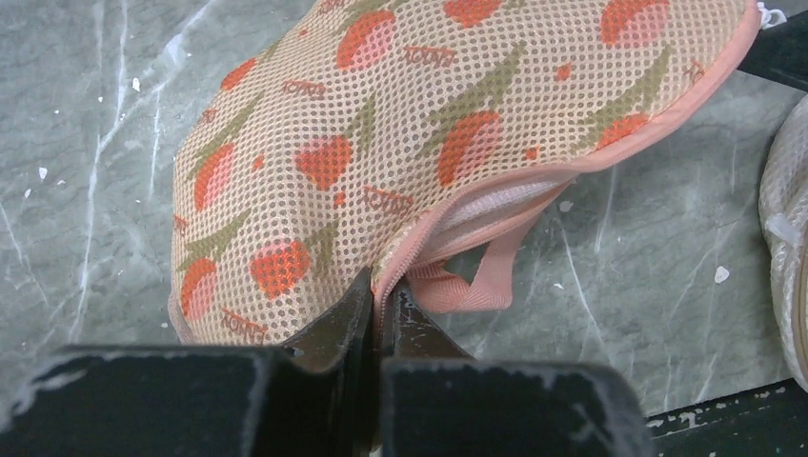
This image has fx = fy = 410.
Along the gripper's pointing direction, how far is the fingertip plane from the bag at pixel 388,143? A rough figure will do.

Approx. 0.04 m

With a tolerance of 0.02 m, is the gripper pointed at the bag at pixel 388,143?

No

